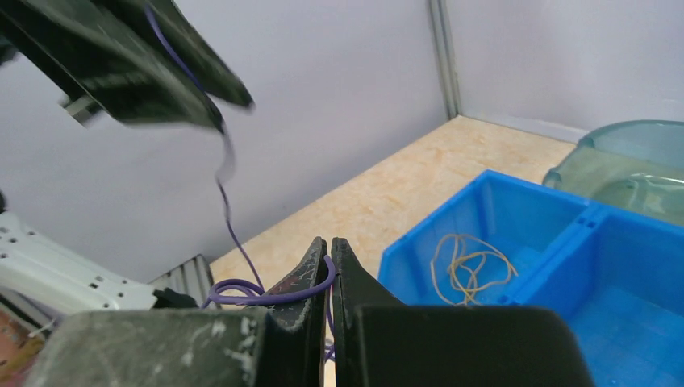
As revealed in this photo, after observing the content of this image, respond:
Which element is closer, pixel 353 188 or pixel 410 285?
pixel 410 285

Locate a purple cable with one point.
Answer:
[267,297]

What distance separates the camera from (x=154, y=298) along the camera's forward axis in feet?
1.397

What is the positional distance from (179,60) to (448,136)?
0.770 meters

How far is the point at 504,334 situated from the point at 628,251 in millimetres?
453

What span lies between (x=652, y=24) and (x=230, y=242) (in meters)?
0.833

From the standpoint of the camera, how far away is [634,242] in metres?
0.362

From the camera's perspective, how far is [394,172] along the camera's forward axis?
0.781 meters

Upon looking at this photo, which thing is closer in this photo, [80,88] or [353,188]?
[80,88]

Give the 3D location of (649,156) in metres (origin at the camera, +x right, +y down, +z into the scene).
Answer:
(0.473, -0.060, 0.530)

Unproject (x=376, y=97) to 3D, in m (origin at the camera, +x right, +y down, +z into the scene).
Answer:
(0.081, -0.235, 0.829)

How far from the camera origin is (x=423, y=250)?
0.461m

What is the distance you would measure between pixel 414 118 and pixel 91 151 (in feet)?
2.313

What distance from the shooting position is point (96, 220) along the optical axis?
648 mm

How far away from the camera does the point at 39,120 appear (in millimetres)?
559

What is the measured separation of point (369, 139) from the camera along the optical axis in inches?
33.89

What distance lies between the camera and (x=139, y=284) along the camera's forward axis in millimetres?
426

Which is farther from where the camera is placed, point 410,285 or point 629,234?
point 410,285

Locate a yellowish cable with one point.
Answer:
[468, 267]
